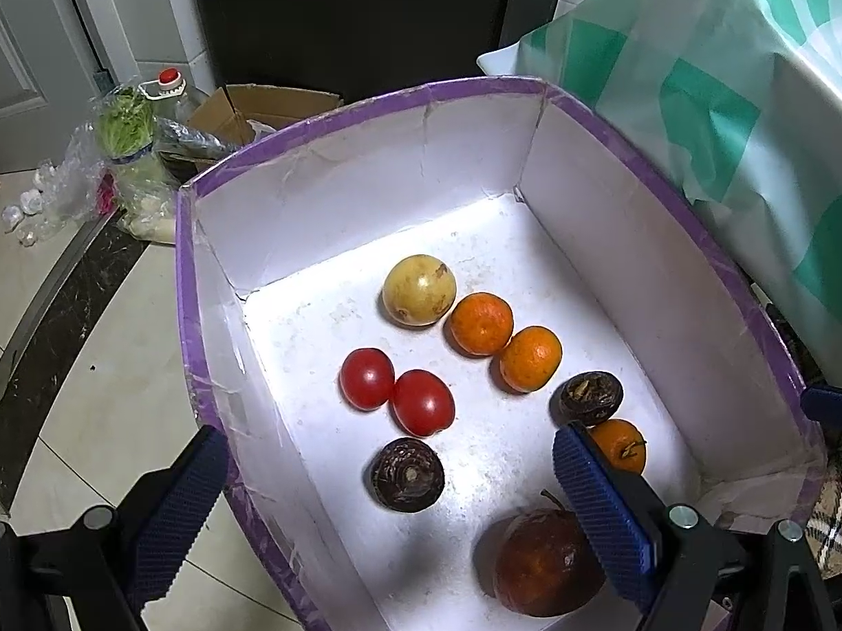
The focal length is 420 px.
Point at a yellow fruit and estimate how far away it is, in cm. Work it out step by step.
Pixel: (417, 290)
Edge pixels: (401, 327), (435, 258)
Apparent size = sqrt((435 - 401)^2 + (327 - 258)^2) = 77 px
Real size ≈ 4.6 cm
Distance from the camera = focal length * real size / apparent size = 420 * 4.6 / 77 = 25.1 cm
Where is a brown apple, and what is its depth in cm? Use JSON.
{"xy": [543, 567], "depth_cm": 16.2}
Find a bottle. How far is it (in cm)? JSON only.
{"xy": [165, 89], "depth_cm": 61.7}
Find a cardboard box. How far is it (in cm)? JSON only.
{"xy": [254, 110], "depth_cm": 73.8}
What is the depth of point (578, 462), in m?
0.09
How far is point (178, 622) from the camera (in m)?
0.47
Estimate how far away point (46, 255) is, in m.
0.80
